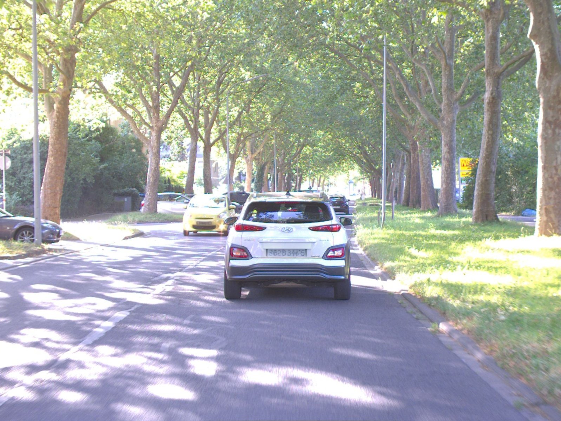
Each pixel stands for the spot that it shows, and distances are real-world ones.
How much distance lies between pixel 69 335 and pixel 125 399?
404 cm

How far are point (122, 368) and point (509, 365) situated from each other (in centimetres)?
335

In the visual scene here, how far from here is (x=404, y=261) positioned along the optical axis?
933 inches

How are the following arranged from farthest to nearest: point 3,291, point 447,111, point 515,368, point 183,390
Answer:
1. point 447,111
2. point 3,291
3. point 515,368
4. point 183,390

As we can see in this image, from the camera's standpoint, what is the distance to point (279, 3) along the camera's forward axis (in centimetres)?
5214

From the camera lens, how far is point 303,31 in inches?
2312

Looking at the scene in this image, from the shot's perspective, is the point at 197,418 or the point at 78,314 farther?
the point at 78,314

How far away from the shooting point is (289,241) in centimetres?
1613

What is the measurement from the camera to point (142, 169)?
3027 inches

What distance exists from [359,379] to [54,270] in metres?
14.6

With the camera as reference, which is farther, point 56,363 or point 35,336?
point 35,336

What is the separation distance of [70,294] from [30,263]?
302 inches

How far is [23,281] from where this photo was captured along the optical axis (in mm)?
20590

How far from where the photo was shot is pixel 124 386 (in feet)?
31.4

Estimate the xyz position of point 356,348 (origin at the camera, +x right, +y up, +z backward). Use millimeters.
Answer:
(750, -1351, -11815)

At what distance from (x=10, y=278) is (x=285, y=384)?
41.8 feet

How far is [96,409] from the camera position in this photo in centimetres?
850

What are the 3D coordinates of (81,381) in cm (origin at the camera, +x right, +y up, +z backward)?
(-160, -137, -973)

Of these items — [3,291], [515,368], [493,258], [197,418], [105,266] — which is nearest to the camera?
[197,418]

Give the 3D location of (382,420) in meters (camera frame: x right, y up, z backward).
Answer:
(0.68, -1.40, -8.02)

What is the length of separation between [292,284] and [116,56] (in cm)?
3227

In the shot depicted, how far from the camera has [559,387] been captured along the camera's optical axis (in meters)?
8.75
